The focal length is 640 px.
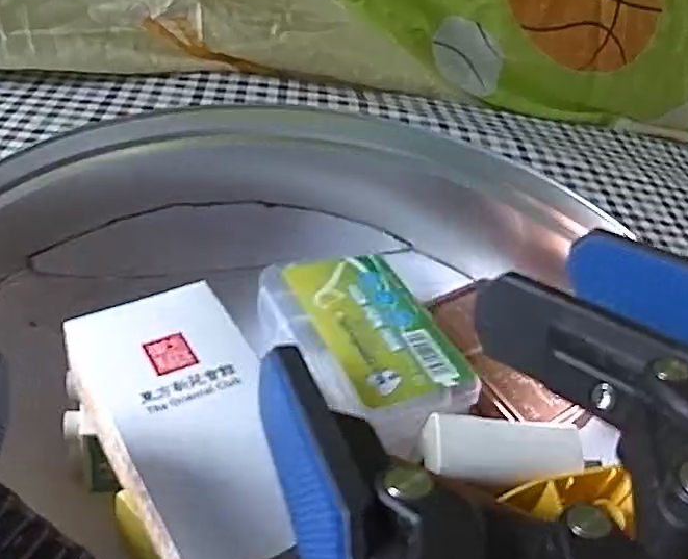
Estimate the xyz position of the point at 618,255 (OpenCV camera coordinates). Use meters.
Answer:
(0.069, -0.004, 0.148)

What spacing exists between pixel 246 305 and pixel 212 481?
127 millimetres

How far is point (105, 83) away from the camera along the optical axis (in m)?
0.39

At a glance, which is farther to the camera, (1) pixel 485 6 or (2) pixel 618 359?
(1) pixel 485 6

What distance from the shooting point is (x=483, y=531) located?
7.8 cm

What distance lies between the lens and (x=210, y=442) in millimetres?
123

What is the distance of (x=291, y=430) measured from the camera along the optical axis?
0.335ft

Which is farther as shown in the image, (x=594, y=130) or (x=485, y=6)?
(x=594, y=130)

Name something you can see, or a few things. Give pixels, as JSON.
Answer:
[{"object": "red stamp", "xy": [185, 426]}]

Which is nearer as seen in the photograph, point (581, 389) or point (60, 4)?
point (581, 389)

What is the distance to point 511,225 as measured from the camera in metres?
0.26

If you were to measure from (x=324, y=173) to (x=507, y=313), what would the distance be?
0.15m

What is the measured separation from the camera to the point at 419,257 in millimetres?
286

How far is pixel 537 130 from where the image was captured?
0.46 metres

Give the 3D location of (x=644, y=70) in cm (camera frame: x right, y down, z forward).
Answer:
(24.7, -14.6, 44.2)

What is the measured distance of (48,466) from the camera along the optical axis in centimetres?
16.7

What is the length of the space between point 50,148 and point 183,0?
214 mm

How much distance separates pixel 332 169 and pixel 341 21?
189 millimetres
